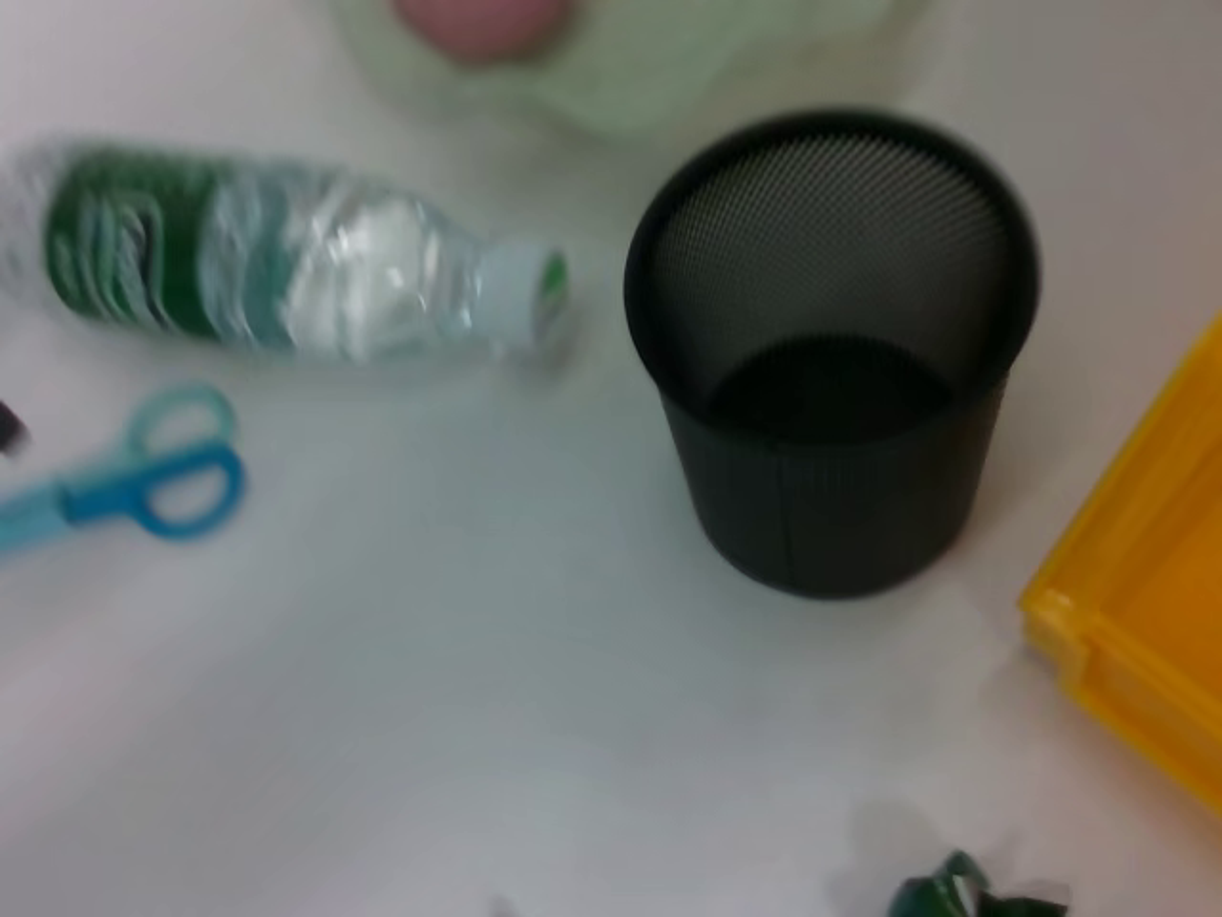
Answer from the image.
Operator: 1cm: is the bottle cap at x=520, y=306 wider than that? Reply YES or NO.
Robot: YES
Operator: distance camera the scissors handle at x=128, y=495
I need it in cm. Leave out the unit.
Robot: 35.6
Operator: From the camera, how far is the bottle cap at x=520, y=306 in cm? Leave out the unit.
Robot: 32.0
